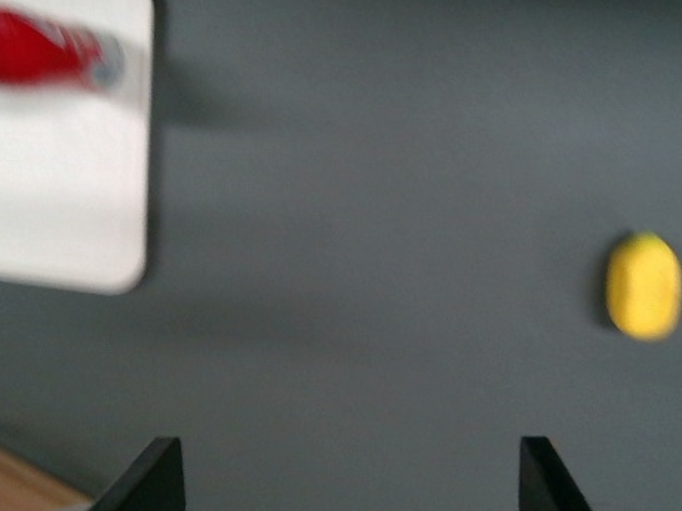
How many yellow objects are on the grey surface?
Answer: There is one yellow object.
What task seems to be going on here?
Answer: The robot seems to be picking up and moving objects on a tabletop, though it isn't holding anything yet.
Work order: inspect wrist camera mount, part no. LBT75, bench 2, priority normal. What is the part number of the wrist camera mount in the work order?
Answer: LBT75
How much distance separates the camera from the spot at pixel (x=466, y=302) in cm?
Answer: 49.1 cm
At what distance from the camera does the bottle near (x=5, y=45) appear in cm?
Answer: 33.6 cm
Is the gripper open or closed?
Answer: It is open.
